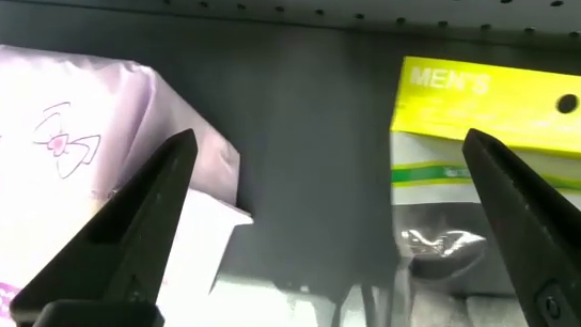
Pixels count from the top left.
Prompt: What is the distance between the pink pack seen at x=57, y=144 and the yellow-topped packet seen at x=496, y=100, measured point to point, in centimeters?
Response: About 18.6 cm.

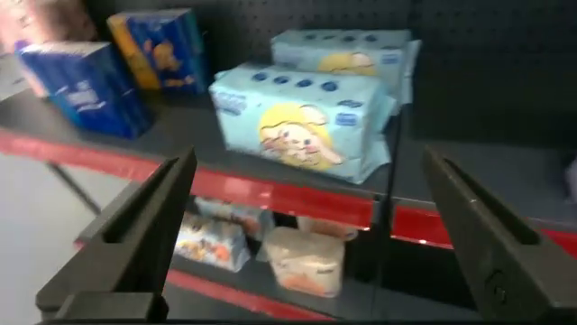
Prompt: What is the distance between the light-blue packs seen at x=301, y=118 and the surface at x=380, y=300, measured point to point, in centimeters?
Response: About 50.7 cm.

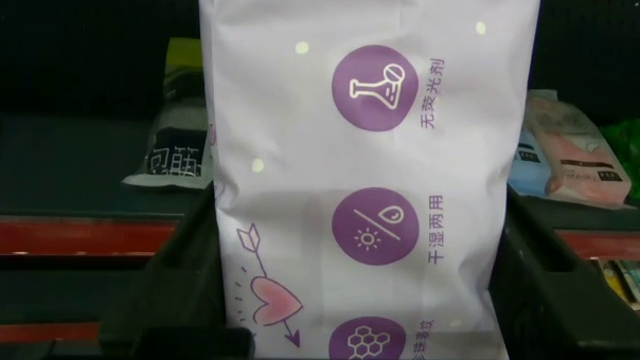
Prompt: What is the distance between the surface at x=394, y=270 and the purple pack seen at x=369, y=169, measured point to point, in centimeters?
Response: About 2.6 cm.

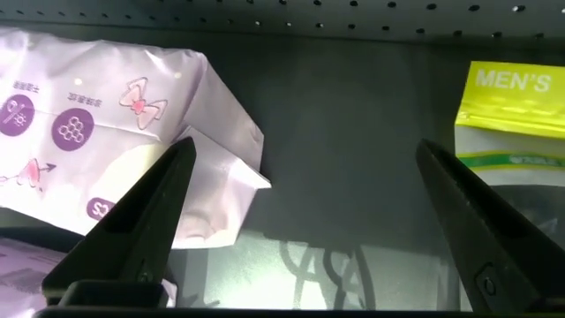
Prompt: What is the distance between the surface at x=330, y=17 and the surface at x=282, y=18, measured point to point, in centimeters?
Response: About 3.8 cm.

